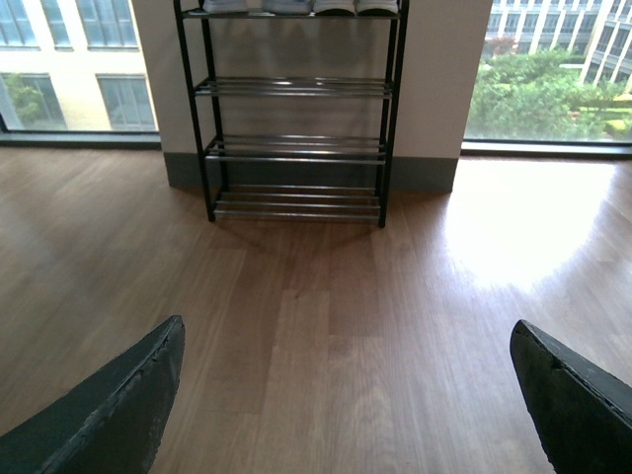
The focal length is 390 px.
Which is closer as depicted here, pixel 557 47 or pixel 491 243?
pixel 491 243

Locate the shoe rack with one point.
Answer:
(296,148)

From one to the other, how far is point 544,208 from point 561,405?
1.310m

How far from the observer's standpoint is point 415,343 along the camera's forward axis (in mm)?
756

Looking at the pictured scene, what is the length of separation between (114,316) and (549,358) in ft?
2.857

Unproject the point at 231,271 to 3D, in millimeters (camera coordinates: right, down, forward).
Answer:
(-202, 70, 938)

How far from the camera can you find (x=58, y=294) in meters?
0.856

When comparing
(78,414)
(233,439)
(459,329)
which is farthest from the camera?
(459,329)

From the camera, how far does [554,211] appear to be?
119.0 centimetres

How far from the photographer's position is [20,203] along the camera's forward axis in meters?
1.191

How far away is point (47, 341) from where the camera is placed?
2.459 ft

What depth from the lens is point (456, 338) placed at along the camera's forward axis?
76.6 cm

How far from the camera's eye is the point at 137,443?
78mm

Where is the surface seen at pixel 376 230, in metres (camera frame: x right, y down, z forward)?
(0.168, -0.031, 1.099)

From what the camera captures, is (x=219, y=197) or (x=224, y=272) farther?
(x=219, y=197)

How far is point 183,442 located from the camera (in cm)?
59.1

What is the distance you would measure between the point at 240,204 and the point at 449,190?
0.672 meters

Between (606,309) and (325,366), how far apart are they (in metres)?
0.623
